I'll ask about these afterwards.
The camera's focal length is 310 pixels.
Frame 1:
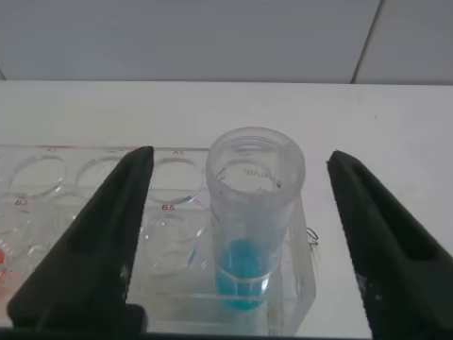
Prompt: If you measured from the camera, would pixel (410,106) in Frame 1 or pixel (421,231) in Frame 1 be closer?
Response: That's pixel (421,231) in Frame 1.

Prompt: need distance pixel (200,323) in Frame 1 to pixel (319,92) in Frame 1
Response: Best guess: 10.3 in.

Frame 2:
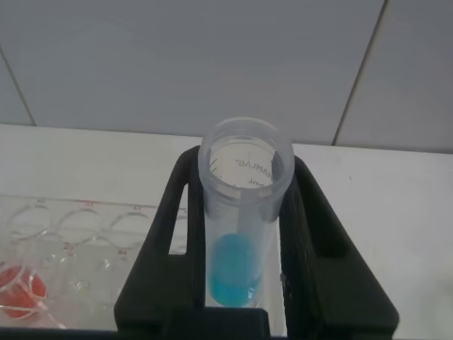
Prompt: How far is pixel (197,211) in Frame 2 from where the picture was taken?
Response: Depth: 3.8 in.

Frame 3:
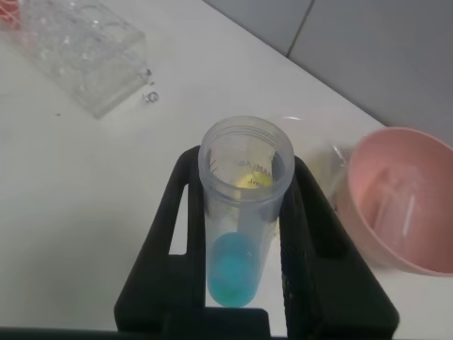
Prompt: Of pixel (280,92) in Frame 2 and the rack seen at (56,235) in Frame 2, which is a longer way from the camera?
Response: Pixel (280,92) in Frame 2 is further away.

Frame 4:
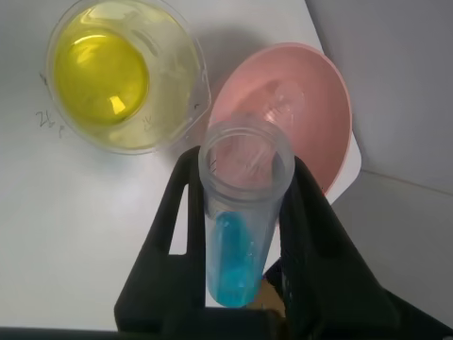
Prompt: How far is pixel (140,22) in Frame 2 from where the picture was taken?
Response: About 12.2 in.

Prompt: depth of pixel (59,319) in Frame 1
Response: Estimated at 2.4 in.

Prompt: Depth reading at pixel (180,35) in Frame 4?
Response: The camera is 10.4 in from pixel (180,35) in Frame 4.

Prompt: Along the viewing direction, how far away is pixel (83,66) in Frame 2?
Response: The camera is 13.6 in from pixel (83,66) in Frame 2.

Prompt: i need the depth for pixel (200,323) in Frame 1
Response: Looks like 6.9 in.

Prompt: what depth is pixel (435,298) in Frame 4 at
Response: The camera is 19.6 in from pixel (435,298) in Frame 4.

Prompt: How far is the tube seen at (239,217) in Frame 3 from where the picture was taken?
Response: Roughly 4.1 in from the viewpoint.

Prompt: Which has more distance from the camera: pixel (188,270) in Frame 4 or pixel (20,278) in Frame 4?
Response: Pixel (20,278) in Frame 4 is the farther one.

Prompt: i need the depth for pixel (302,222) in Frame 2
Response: It's 3.6 in away.

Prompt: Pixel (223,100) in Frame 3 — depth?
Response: The depth is 15.7 in.

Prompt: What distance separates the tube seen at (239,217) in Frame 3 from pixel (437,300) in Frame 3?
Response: Roughly 13.4 in in a straight line.

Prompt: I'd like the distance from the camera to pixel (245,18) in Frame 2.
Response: Somewhere near 11.9 in.

